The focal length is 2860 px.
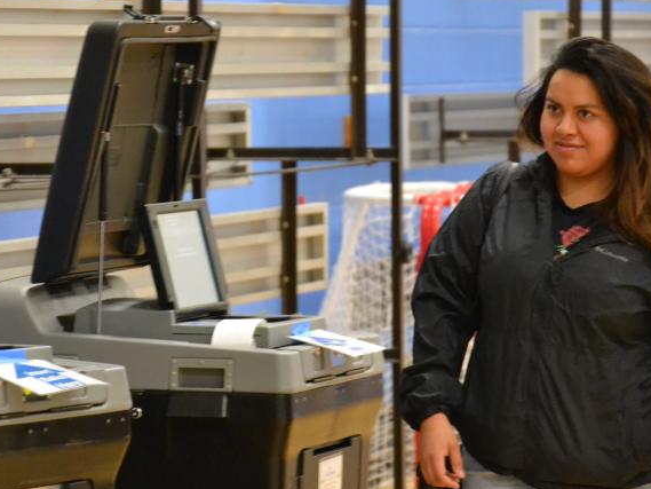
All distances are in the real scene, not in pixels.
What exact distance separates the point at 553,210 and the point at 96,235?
1.51 metres

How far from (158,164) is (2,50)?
827mm

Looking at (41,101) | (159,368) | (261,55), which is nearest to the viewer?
(159,368)

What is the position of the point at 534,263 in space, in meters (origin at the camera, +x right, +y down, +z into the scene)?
(0.33, 0.03, 4.54)

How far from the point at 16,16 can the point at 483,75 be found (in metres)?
4.99

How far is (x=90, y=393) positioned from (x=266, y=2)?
14.8 feet

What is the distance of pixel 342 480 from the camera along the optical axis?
6.05 m

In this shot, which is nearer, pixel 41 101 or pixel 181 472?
pixel 181 472

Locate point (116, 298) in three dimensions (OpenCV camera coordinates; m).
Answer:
(-0.44, 0.11, 6.07)

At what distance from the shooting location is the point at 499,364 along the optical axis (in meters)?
4.56

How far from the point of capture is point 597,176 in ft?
15.2

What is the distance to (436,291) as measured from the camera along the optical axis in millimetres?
4683

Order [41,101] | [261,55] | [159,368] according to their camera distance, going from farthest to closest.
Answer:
[261,55], [41,101], [159,368]

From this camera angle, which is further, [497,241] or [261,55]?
[261,55]

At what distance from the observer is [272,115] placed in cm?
964

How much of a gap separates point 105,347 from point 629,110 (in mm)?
1570

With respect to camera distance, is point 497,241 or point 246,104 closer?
point 497,241

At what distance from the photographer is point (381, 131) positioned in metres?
10.7

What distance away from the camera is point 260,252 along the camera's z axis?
28.9 ft

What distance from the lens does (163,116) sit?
20.1 feet

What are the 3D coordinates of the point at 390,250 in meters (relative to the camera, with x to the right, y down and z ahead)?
(0.20, 0.02, 8.95)

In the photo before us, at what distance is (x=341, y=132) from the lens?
1032 cm

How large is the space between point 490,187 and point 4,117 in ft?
8.55
